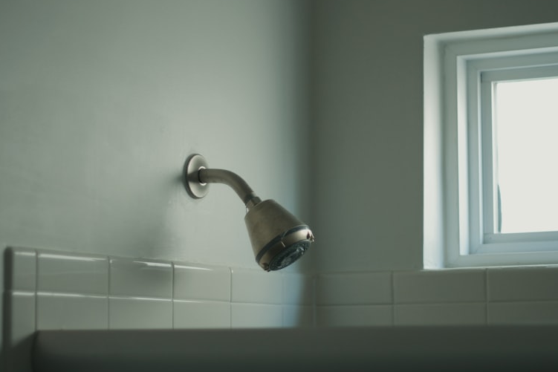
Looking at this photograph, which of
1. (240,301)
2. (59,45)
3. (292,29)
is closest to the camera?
(59,45)

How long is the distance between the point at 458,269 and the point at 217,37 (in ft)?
2.65

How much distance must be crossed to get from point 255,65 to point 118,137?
0.61 meters

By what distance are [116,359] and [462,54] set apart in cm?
143

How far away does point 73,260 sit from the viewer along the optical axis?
1510 mm

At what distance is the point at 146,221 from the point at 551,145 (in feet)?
3.98

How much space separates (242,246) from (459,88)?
0.78 m

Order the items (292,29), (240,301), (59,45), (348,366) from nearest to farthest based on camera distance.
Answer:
(348,366) < (59,45) < (240,301) < (292,29)

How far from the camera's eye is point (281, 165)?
2.28 metres

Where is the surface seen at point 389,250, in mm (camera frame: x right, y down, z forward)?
(280, 164, 2332)

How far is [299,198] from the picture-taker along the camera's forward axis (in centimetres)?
237

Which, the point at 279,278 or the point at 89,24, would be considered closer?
the point at 89,24

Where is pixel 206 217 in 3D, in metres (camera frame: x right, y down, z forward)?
(-0.15, 0.06, 1.93)

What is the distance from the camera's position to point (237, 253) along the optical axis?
204cm

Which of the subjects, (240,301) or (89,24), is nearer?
(89,24)

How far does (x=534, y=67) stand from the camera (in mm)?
2426

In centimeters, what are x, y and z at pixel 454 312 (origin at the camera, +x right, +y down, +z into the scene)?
(42, 31, 223)

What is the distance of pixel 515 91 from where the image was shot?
2.48m

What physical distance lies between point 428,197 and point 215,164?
631mm

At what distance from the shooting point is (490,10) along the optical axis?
230 cm

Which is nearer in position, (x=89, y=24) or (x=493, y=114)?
(x=89, y=24)

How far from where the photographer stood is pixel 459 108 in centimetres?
243

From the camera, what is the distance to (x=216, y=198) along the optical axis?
77.5 inches
